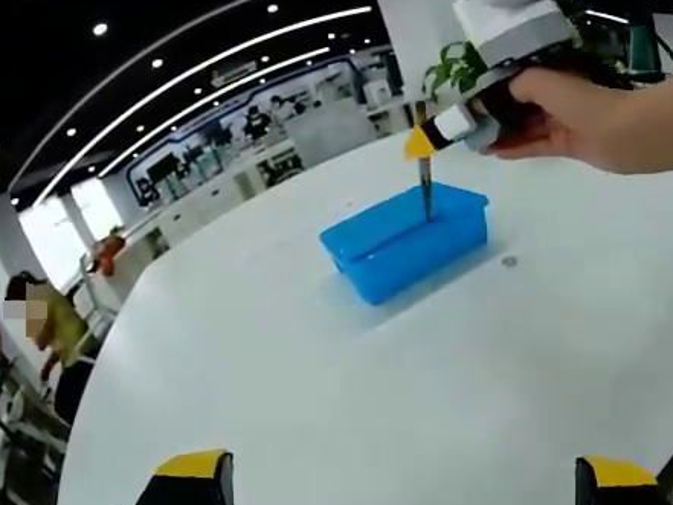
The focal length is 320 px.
### What's the difference between how far the tweezers at (425,186) is and how far the point at (257,443) is from the camera? Reply in plain English.
Just about 6.9 cm.

### What's the difference between how far the container at (405,246) is and how far the point at (486,150) is from the camera? Reply in plain English.
Just about 7.0 cm.

### What's the difference between how far the point at (176,99) is and how far the point at (542,273) is from the camera? Reply in plain English.
Just about 426.0 cm.

### What's the difference between how far the point at (249,250) is and how far the point at (321,342) is from the camera? Reply in plain English.
Just about 32.3 cm.

### How distant is the tweezers at (425,186) from the point at (249,250)? Reply in plain English.
Estimated: 42.1 cm.

